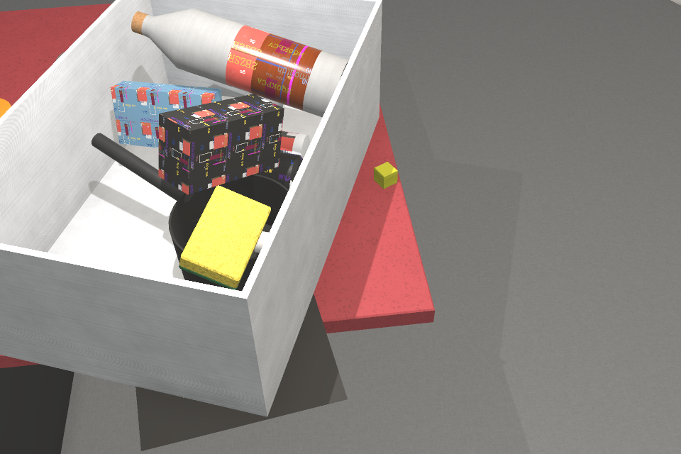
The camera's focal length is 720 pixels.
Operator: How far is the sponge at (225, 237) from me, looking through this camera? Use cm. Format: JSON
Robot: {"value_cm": 86.0}
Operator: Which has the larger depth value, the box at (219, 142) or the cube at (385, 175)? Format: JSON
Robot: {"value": "cube"}
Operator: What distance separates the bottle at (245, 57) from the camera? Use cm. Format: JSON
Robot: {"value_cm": 97.9}
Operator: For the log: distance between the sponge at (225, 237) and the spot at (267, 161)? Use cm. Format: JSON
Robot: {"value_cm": 18.4}
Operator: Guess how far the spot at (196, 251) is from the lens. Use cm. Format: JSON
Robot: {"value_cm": 84.0}
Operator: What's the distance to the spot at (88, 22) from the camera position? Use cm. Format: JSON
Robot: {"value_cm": 149.6}
